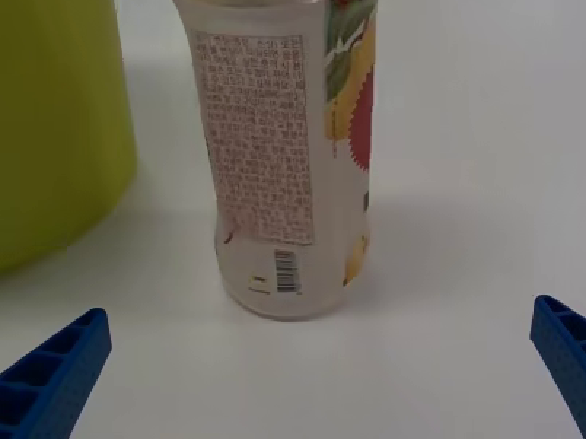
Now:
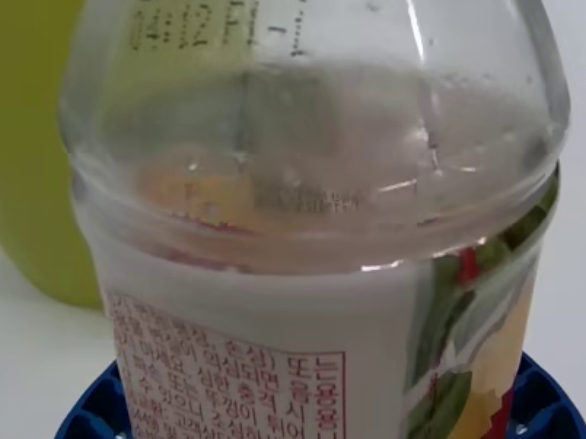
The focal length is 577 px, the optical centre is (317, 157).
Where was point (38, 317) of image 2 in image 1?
out of view
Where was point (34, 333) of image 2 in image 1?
out of view
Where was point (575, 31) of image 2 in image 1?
out of view
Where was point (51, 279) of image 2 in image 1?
out of view
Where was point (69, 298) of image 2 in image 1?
out of view
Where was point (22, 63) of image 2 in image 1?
out of view
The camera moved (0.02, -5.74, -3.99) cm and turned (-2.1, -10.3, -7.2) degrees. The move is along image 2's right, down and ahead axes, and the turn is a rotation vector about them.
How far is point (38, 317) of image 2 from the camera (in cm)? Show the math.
Same point in image 1: out of view, so can't triangulate
Estimated depth ≈ 33.0 cm
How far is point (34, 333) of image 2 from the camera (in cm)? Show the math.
Same point in image 1: out of view, so can't triangulate
Estimated depth ≈ 32.2 cm
